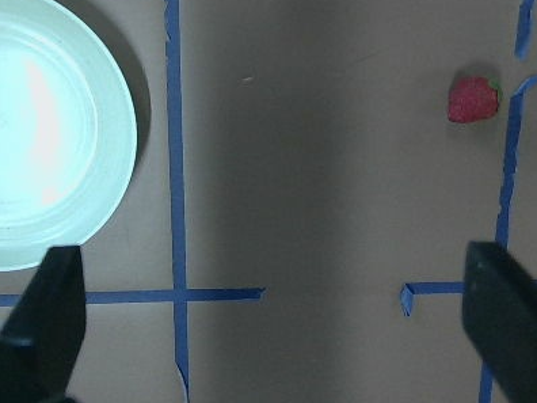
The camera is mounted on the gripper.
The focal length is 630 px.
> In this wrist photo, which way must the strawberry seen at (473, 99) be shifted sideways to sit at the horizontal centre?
left
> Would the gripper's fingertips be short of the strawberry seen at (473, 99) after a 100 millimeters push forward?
yes
